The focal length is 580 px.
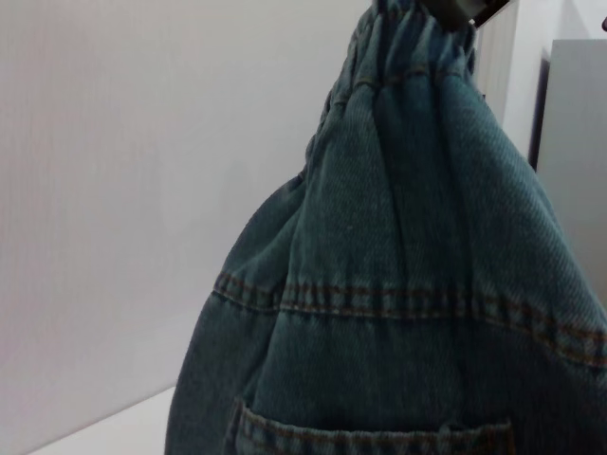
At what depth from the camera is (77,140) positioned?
0.39m

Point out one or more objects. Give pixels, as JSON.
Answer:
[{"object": "hanging denim", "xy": [408, 285]}]

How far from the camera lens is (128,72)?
41.4 cm

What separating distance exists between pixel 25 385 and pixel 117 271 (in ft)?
0.33

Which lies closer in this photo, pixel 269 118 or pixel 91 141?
pixel 91 141

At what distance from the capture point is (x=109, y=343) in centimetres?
46.4

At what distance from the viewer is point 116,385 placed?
18.93 inches

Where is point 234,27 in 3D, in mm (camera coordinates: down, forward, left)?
(-174, 500, 54)

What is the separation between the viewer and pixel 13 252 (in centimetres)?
37.3

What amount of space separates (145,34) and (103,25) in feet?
0.12

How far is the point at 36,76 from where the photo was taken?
0.36m

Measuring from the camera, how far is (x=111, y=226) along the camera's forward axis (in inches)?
17.14

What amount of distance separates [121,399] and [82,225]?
0.17 m

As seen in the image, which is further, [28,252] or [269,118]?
[269,118]

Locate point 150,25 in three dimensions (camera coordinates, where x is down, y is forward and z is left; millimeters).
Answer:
(-148, 420, 106)

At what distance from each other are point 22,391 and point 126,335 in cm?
9.3

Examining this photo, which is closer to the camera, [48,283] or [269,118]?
[48,283]

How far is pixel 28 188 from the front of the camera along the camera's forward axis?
0.37 m
